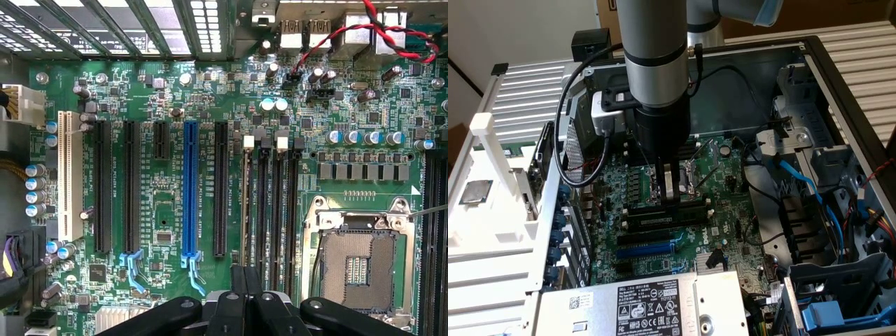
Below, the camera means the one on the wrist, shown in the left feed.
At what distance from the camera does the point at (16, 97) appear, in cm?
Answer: 16.8
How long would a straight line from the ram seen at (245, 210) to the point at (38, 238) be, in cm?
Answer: 14.5
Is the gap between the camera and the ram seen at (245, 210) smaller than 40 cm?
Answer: Yes
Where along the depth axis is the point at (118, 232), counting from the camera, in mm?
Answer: 196
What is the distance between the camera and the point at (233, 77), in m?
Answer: 0.190
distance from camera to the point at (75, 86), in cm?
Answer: 18.2
